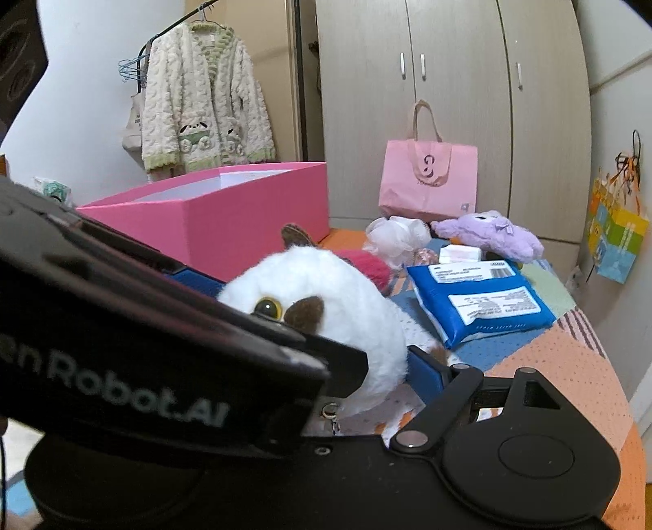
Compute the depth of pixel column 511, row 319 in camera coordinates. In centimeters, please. 20.3
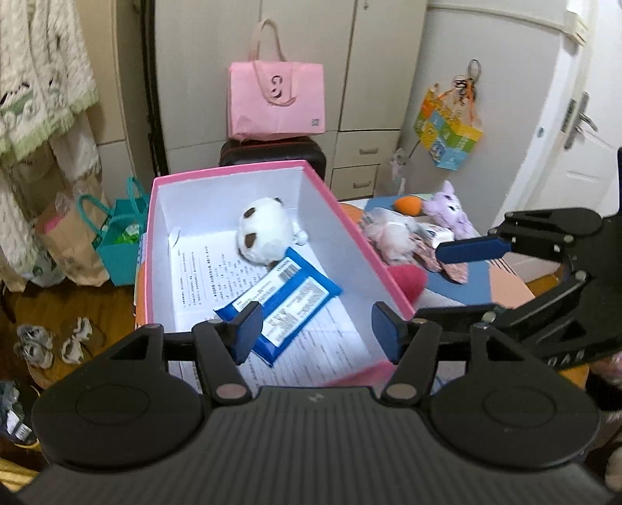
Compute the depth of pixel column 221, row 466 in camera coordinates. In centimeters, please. 3.6
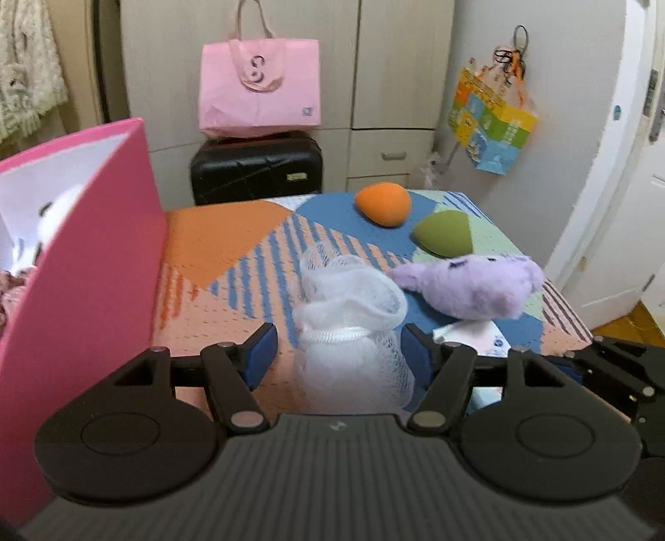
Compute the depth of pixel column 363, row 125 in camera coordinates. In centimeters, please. 97.7
